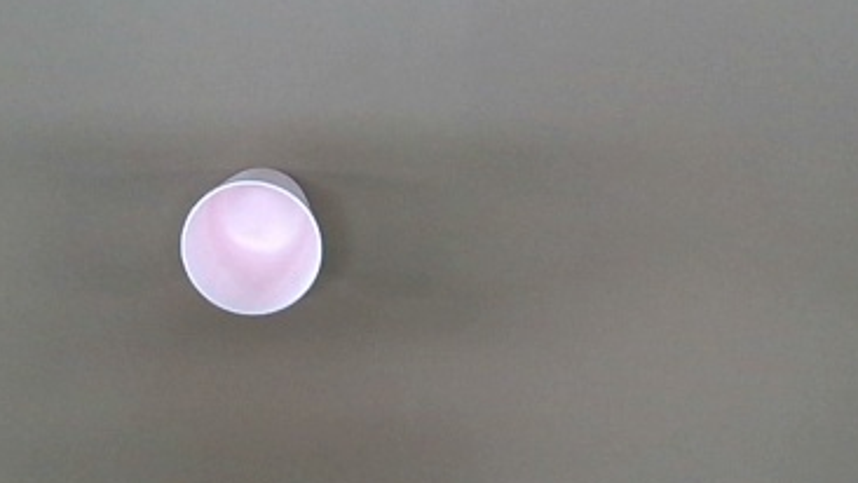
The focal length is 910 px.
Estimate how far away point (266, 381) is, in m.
0.60
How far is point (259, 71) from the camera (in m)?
0.55
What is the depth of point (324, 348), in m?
0.60
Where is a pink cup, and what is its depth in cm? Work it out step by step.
Pixel: (249, 240)
Opposite edges: (220, 183), (283, 309)
Apparent span = sqrt((283 - 220)^2 + (309 - 183)^2) = 141 px
True span ≈ 8.5 cm
Distance from the camera = focal length * true span / apparent span = 910 * 8.5 / 141 = 54.9 cm
